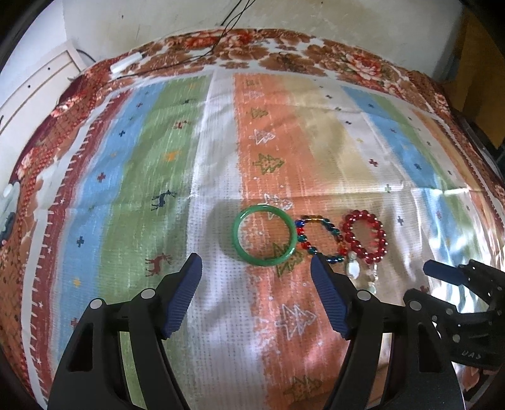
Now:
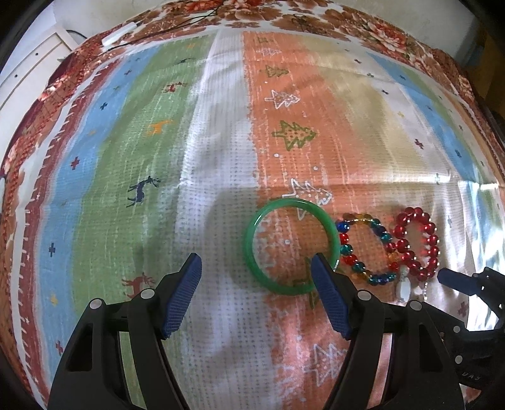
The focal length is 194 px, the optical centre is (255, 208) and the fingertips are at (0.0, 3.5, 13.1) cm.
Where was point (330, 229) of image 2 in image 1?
[291, 226]
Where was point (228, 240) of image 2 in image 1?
[222, 231]
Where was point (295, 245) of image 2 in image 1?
[266, 235]
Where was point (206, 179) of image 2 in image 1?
[208, 193]
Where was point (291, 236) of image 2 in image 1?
[263, 229]
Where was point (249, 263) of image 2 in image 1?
[236, 246]
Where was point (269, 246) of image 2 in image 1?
[248, 235]
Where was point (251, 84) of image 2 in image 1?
[239, 124]
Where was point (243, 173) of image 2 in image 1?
[232, 190]
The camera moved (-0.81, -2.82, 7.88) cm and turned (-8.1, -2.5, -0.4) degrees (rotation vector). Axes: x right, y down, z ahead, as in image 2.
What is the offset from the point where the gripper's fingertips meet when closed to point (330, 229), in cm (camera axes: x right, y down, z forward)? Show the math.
Match in image 1: (291, 226)
Lens distortion: too large to triangulate
Depth by eye ~ 14.3 cm
Right of the camera ~ 5.9 cm
Down from the camera ~ 1.7 cm
From the fingertips = (right, down, depth) - fingertips = (5.9, 1.7, 14.3) - (0.0, 3.5, 13.1) = (5.9, -1.8, 1.2) cm
Would closing now pinch that exact spot? no
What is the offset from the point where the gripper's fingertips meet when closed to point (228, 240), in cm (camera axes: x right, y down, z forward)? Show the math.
Match in image 1: (222, 231)
Lens distortion: small
Corrected for the turn = (222, 231) rotated by (8.1, 2.5, 0.4) degrees = (231, 203)
Disparity in y = 203 - 240 = -37 px
Pixels from centre = 203 - 208 = -5 px
Depth = (focal length * move down - pixels from centre * move ahead) / disparity = (194 * (-2.82) - (-5) * 7.88) / (-37) = (-547.08 - (-39.4)) / (-37) = -507.68 / (-37) = 13.7 cm
Right of the camera = (x - centre x) * depth / focal length = (228 - 255) * 13.7 / 194 = -1.9 cm
Down from the camera = (y - centre y) * depth / focal length = (240 - 208) * 13.7 / 194 = 2.3 cm
From the fingertips = (right, down, depth) - fingertips = (-1.9, 2.3, 13.7) - (0.0, 3.5, 13.1) = (-1.9, -1.2, 0.6) cm
Would closing now pinch that exact spot? maybe
